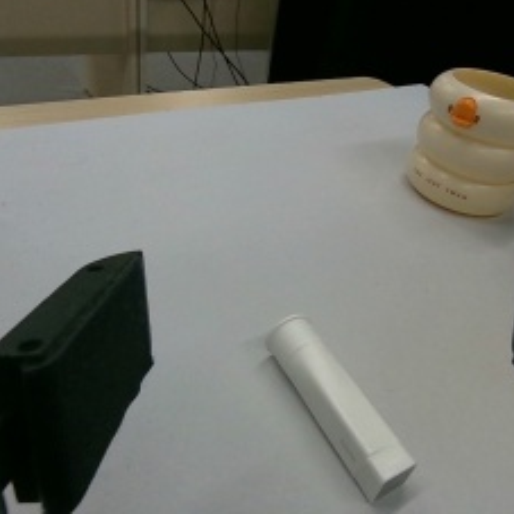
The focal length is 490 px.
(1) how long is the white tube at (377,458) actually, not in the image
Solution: Roughly 4 inches.
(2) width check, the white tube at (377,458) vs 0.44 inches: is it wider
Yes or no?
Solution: Yes.
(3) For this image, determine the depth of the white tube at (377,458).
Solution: Roughly 8 inches.
